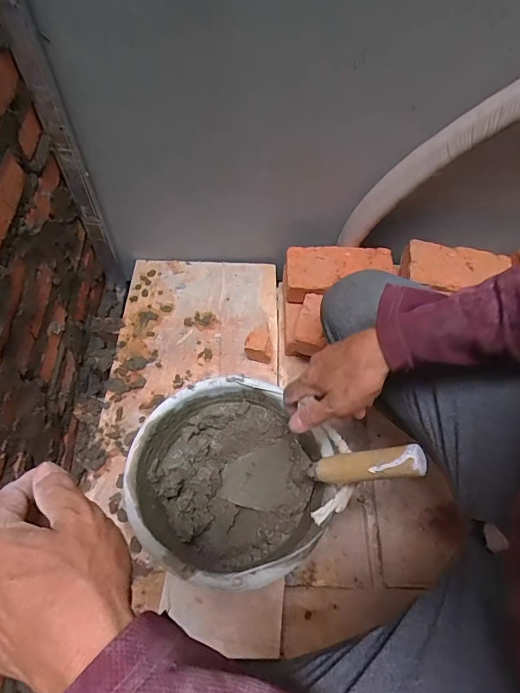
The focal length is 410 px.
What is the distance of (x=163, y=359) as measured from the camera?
2.474 feet

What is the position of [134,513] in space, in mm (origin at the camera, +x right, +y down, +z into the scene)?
(-142, 189, 467)

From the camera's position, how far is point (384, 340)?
37.6 centimetres

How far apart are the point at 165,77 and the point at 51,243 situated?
31.3 cm

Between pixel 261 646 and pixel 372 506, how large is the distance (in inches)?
9.79

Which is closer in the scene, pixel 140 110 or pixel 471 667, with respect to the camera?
pixel 471 667

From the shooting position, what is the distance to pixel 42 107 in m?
0.56

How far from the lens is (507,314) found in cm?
34.5

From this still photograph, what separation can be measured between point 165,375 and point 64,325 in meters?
0.18

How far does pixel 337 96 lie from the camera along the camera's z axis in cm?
61.0

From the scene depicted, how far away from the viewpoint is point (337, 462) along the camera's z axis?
1.519ft

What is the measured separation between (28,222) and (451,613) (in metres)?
0.64

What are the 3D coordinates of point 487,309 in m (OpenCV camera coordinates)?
(0.193, -0.032, 0.350)

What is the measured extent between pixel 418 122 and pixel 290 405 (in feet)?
1.65

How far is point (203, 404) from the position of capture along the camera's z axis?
22.34 inches

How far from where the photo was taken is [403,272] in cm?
75.5

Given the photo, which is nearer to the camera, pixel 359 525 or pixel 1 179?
pixel 1 179

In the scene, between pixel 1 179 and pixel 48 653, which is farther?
pixel 1 179

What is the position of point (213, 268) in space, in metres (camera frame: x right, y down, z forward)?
(-0.097, -0.162, 0.858)

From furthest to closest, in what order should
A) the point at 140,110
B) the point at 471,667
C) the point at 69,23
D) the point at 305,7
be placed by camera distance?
the point at 140,110
the point at 69,23
the point at 305,7
the point at 471,667

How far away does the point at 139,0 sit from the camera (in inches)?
21.08

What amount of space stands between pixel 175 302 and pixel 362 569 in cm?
56.4

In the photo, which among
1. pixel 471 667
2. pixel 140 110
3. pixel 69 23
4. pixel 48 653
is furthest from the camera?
pixel 140 110
